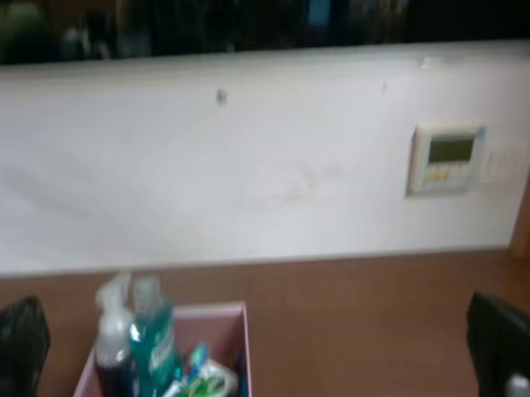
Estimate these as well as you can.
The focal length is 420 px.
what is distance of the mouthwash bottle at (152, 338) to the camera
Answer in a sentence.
I'd estimate 0.492 meters.
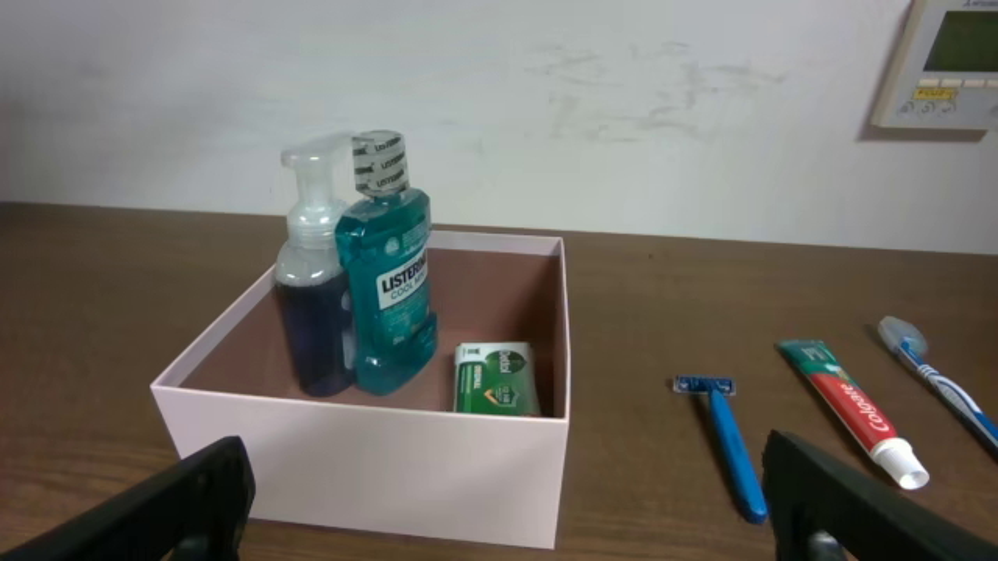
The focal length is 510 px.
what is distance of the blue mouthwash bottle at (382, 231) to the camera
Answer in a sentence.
I'd estimate 0.300 meters.
